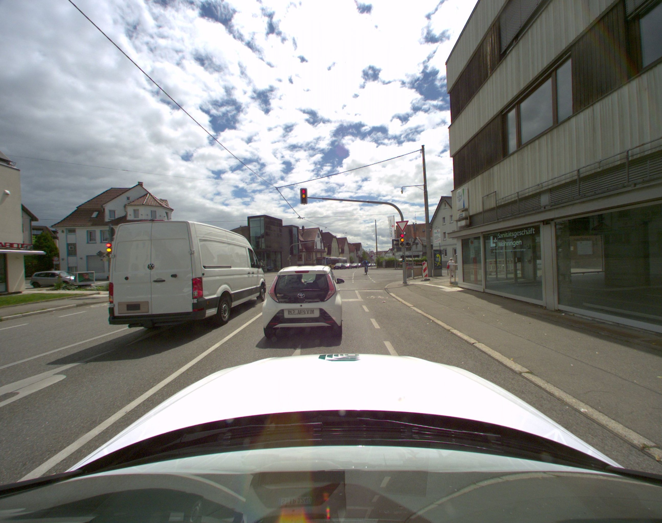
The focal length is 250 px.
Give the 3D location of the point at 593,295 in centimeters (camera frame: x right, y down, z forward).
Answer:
(759, 102, 728)

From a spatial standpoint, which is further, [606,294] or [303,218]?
[303,218]

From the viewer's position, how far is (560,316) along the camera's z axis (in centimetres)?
566

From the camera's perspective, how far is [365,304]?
29.0 feet

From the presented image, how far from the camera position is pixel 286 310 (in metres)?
4.90

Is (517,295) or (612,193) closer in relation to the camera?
(612,193)

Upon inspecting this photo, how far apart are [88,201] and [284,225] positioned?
30.0m

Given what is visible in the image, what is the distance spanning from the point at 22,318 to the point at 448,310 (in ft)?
48.4

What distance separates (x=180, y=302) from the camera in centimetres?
522

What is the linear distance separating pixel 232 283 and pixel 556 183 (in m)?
8.69

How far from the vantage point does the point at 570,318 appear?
5.48m

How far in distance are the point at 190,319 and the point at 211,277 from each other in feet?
3.55

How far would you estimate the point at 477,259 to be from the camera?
33.2 ft

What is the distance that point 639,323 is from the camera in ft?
14.8

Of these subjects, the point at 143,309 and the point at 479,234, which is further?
the point at 479,234

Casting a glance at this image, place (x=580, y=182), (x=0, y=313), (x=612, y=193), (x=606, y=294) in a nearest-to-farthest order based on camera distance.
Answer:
1. (x=612, y=193)
2. (x=580, y=182)
3. (x=606, y=294)
4. (x=0, y=313)

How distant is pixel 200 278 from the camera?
542cm

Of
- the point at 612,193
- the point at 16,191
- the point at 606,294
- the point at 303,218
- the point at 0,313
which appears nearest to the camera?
the point at 612,193

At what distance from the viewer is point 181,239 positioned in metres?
5.32

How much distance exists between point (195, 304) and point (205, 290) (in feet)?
1.41

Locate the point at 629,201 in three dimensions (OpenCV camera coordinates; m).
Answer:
(5.15, -1.02, 4.35)

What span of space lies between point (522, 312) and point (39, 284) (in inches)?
1449

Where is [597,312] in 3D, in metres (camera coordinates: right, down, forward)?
(5.62, 1.10, 5.32)
